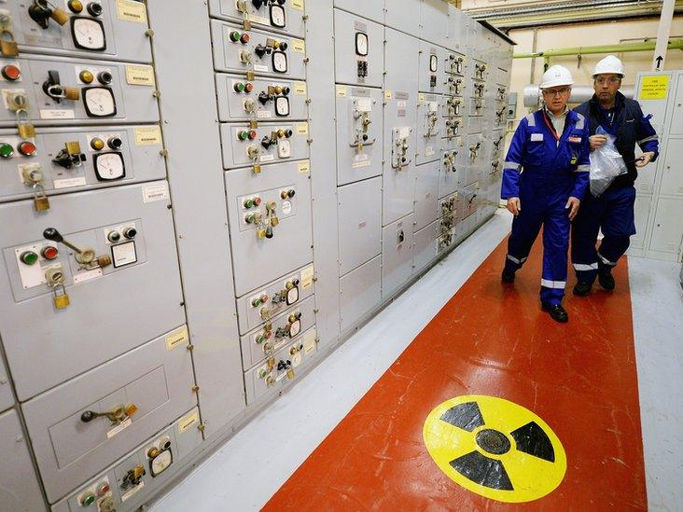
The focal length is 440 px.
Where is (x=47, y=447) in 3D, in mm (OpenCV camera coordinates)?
(-904, 592, 1458)

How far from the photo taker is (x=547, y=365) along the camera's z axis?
2.64 m

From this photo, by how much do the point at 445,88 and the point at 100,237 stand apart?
3246 mm

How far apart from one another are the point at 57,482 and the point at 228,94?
1.50 meters

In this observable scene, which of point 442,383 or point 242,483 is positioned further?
point 442,383

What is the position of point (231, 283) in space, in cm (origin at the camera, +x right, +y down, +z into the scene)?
(-48, 12, 203)

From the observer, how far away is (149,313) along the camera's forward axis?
170cm

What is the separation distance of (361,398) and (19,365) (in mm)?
1546

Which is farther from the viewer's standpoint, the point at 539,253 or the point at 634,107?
the point at 539,253

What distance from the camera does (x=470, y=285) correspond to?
12.7ft

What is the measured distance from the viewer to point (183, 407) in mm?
1911

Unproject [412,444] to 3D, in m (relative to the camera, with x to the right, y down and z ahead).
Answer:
(0.34, 0.89, 2.06)

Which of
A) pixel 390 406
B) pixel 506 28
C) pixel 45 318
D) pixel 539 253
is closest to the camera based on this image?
pixel 45 318

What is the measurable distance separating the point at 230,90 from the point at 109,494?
1.60 meters

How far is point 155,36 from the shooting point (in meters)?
1.56

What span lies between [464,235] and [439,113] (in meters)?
1.76

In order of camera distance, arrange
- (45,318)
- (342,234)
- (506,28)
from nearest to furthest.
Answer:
1. (45,318)
2. (342,234)
3. (506,28)

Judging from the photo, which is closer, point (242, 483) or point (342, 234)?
point (242, 483)

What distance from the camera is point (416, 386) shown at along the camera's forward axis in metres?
2.49

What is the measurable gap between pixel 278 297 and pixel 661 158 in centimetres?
400

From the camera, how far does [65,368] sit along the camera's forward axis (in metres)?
1.48

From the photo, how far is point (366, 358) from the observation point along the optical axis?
9.24 ft

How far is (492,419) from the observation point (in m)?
2.19
